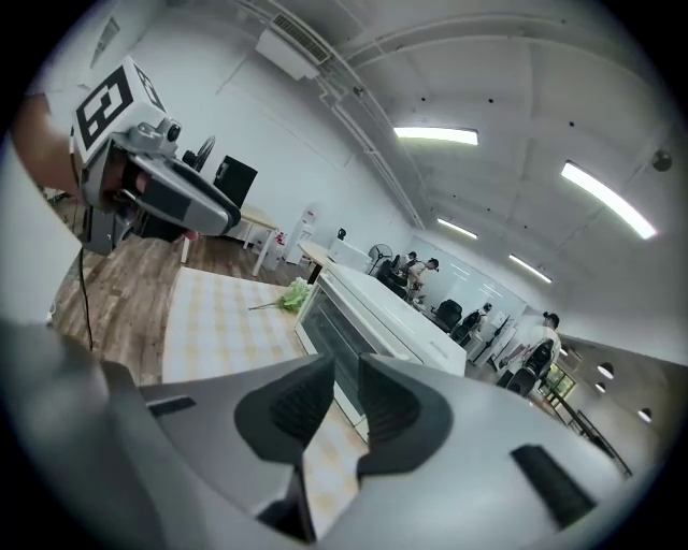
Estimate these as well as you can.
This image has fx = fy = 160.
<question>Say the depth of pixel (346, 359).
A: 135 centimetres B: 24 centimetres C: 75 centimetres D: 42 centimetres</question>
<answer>D: 42 centimetres</answer>
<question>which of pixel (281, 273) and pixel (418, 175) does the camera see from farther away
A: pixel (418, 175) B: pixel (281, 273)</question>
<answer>A: pixel (418, 175)</answer>
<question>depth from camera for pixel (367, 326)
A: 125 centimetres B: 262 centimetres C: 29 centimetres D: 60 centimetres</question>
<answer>C: 29 centimetres</answer>
